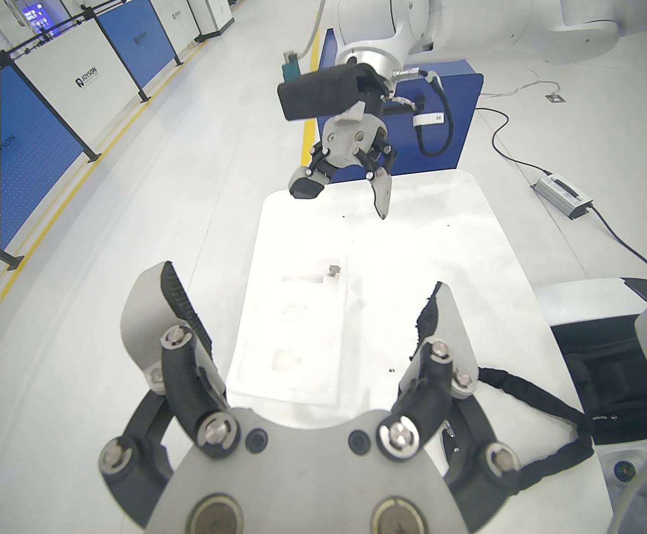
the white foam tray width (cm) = 18
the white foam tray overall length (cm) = 29
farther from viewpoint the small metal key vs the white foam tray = small metal key
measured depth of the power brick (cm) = 114
